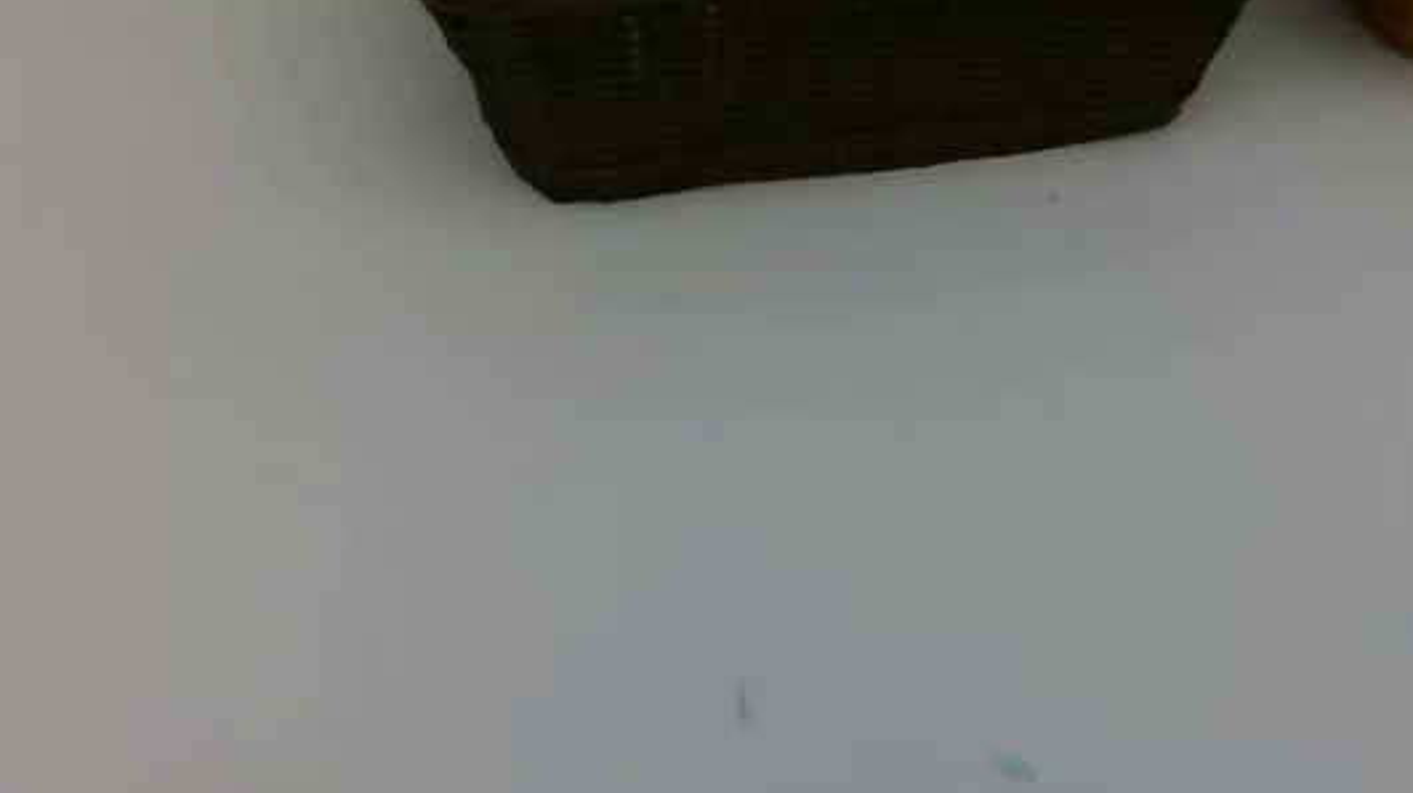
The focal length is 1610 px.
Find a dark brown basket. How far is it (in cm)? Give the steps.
Position in the image: (818, 51)
Endpoints: (437, 23), (1230, 23)
Span in the image = 1230 - 437 = 793 px
Actual span ~ 19.9 cm
Distance = focal length * actual span / span in the image = 1610 * 19.9 / 793 = 40.4 cm
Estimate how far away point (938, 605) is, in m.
0.354
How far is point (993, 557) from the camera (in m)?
0.363
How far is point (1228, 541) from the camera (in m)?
0.371
